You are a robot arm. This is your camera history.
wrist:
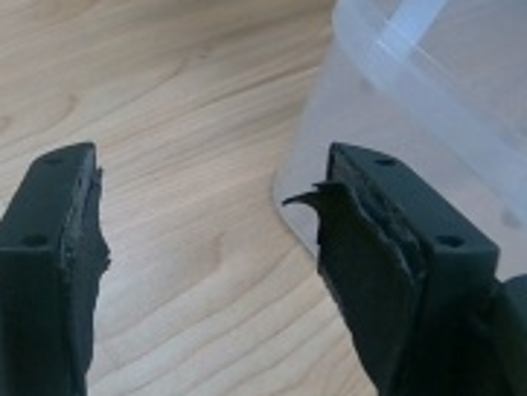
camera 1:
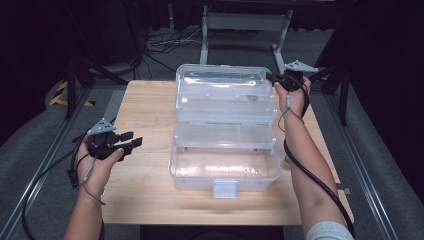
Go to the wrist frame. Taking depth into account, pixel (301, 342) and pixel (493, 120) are 11 cm apart.
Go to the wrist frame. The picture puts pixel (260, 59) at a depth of 34 cm.
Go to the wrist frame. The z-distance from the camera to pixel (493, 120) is 18 cm.
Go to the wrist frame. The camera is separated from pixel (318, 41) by 36 cm.
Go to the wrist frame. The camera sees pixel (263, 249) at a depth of 26 cm.
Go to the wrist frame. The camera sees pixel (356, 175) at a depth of 10 cm.
